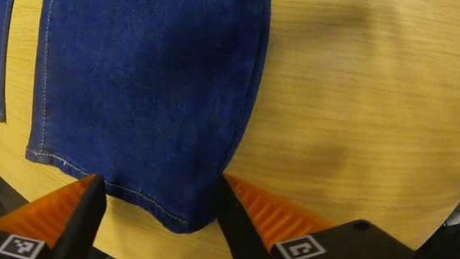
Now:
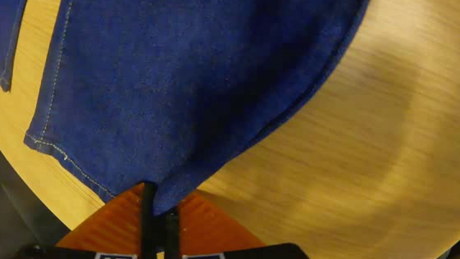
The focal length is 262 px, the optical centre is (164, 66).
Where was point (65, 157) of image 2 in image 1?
[64, 163]
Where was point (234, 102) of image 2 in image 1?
[188, 72]
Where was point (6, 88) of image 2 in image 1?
[1, 120]
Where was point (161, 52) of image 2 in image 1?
[124, 48]
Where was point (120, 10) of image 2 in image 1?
[87, 24]
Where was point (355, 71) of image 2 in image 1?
[277, 22]
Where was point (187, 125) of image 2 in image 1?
[157, 103]
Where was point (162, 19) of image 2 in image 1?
[120, 22]
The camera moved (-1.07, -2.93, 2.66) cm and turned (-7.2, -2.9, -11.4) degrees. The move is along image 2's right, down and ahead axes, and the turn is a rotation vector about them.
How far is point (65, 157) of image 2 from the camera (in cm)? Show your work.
In image 1: (64, 163)
Lens distortion: too large to triangulate
Depth by eye ≈ 19.1 cm
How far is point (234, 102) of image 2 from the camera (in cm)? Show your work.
In image 1: (188, 72)
Lens distortion: too large to triangulate
Depth by eye ≈ 11.4 cm
